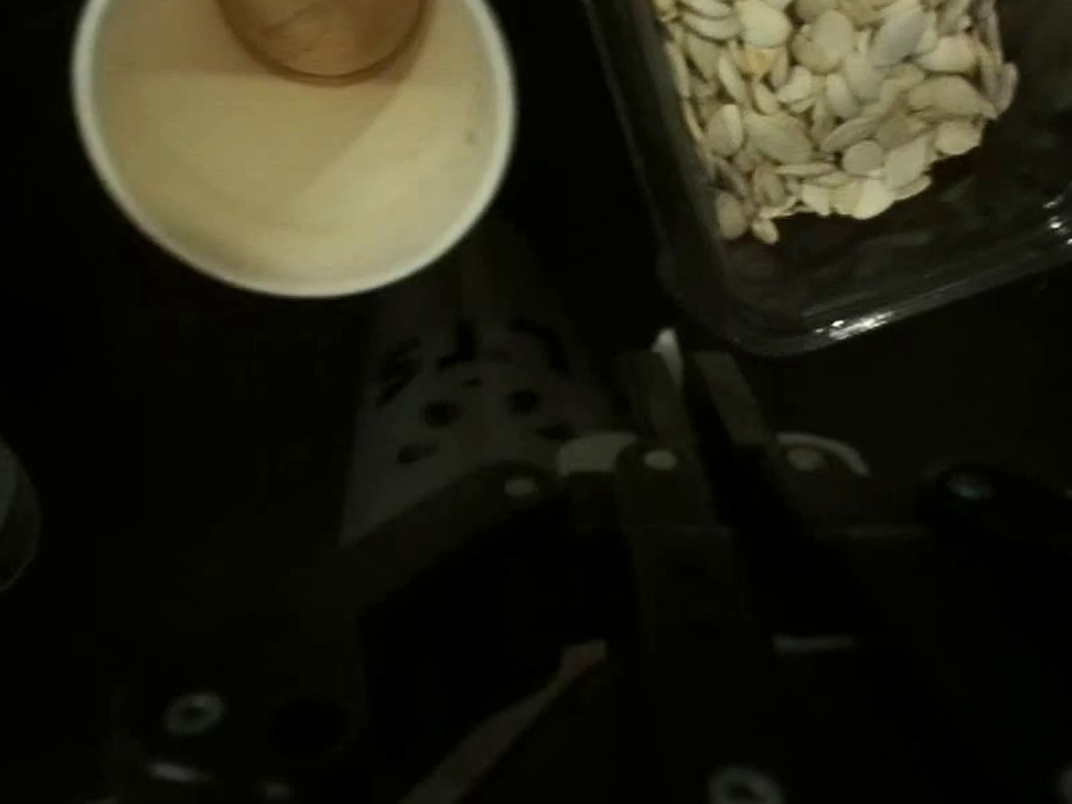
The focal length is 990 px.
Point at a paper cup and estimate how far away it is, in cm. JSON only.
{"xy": [305, 187], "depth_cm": 25.7}
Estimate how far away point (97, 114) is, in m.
0.20
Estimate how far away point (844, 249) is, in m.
0.33
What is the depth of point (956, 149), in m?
0.32
